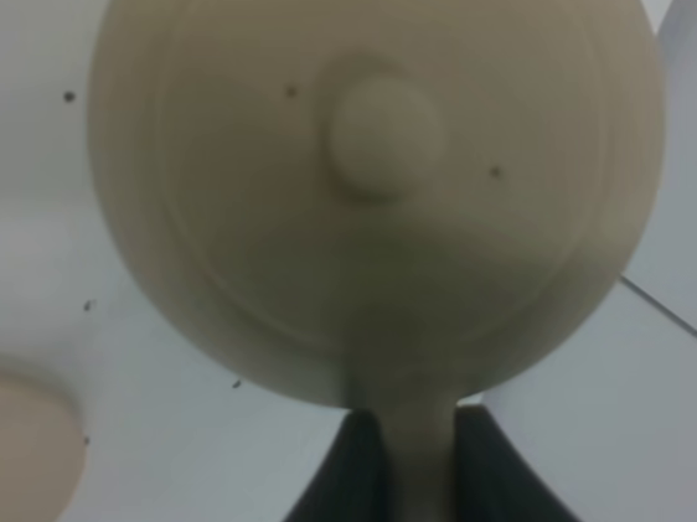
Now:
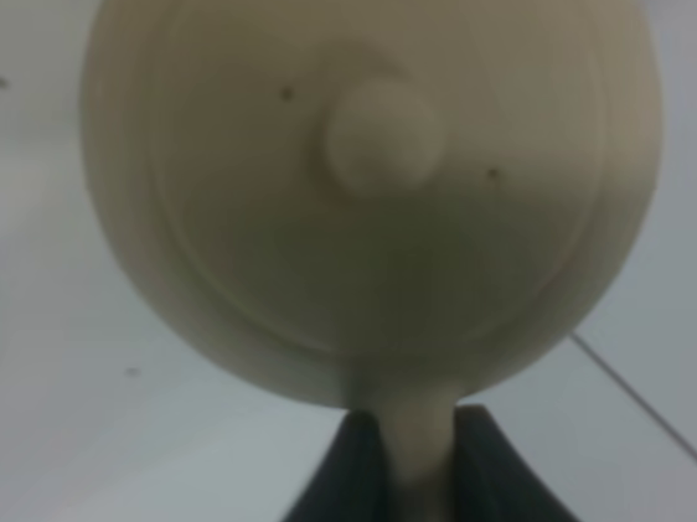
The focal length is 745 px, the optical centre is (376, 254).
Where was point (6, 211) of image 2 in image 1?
[88, 235]
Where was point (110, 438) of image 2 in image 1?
[212, 459]
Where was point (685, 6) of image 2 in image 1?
out of view
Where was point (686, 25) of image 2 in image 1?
out of view
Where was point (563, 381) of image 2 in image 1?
[672, 381]
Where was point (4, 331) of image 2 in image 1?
[99, 353]
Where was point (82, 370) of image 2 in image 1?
[176, 390]
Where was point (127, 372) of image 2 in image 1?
[219, 391]
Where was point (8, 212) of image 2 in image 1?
[89, 236]
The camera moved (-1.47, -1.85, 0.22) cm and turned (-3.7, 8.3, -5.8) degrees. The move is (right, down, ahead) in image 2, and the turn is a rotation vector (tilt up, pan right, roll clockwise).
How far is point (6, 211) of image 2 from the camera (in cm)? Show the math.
In image 1: (88, 235)
Lens distortion: small
Corrected for the turn = (88, 235) rotated by (3.7, -8.3, 5.8) degrees = (-40, 147)
Shift in y = 147 - 211 = -64 px
Pixels from centre = 147 - 254 = -107 px
Depth = (focal length * move down - pixels from centre * move ahead) / shift = (745 * (-1.85) - (-107) * 0.22) / (-64) = (-1378.25 - (-23.54)) / (-64) = -1354.71 / (-64) = 21.2 cm
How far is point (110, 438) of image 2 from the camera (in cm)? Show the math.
In image 1: (212, 459)
Lens distortion: small
Corrected for the turn = (212, 459) rotated by (3.7, -8.3, 5.8) degrees = (79, 393)
Shift in y = 393 - 438 = -45 px
Pixels from centre = 393 - 254 = 139 px
Depth = (focal length * move down - pixels from centre * move ahead) / shift = (745 * (-1.85) - 139 * 0.22) / (-45) = (-1378.25 - 30.58) / (-45) = -1408.83 / (-45) = 31.3 cm
